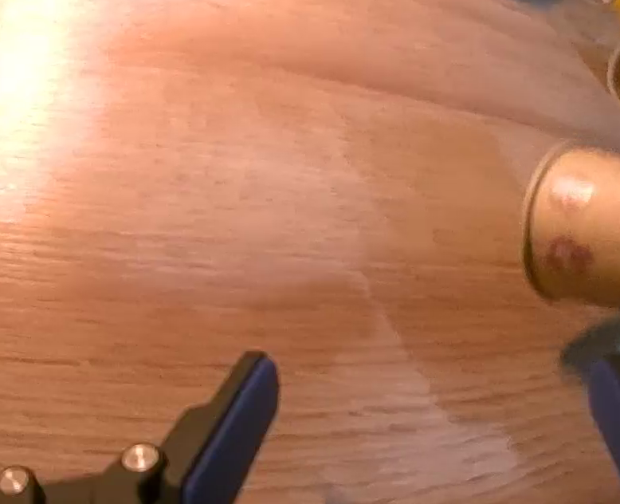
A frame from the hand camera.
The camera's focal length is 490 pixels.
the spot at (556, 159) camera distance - 167 mm
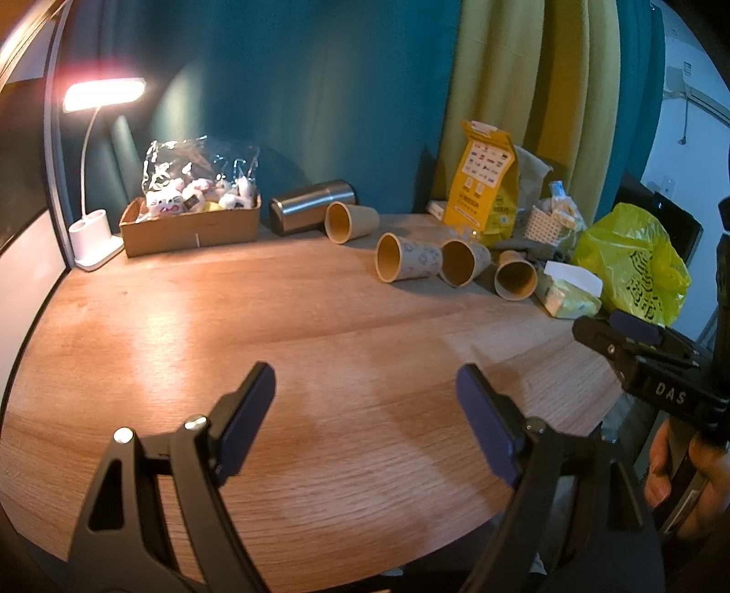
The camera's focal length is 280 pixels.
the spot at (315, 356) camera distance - 285 mm
